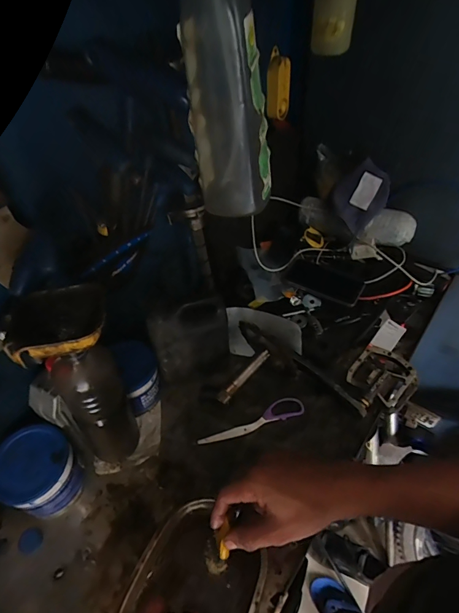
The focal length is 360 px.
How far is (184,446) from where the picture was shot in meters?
0.594

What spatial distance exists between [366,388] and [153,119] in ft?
1.698

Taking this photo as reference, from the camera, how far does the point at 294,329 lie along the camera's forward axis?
2.121 feet

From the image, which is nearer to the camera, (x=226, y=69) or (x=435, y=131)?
(x=226, y=69)

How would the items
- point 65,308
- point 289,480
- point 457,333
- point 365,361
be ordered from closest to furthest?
point 289,480
point 65,308
point 365,361
point 457,333

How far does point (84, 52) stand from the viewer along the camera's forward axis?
32.7 centimetres

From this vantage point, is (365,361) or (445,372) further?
(445,372)

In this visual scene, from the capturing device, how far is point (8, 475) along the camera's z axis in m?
0.484

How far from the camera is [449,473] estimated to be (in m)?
0.355

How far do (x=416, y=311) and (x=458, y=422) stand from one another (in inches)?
22.64

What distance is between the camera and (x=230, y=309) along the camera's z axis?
0.680m

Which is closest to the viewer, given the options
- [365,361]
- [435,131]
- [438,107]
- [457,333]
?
[438,107]

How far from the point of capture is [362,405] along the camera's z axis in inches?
23.46

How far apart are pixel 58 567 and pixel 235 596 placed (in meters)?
0.244

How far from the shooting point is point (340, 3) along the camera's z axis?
0.362 meters

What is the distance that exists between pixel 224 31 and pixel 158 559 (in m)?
0.569

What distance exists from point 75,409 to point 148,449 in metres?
0.173

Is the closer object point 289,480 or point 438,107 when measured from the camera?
point 289,480

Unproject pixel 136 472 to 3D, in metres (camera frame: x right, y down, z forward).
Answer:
(-0.149, 0.267, 0.579)

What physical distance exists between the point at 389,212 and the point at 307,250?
18.9 cm

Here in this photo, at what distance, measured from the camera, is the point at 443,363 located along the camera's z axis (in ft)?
3.118

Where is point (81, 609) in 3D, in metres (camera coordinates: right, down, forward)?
(-0.189, 0.389, 0.462)

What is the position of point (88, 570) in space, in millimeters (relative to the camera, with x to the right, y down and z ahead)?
(-192, 359, 490)
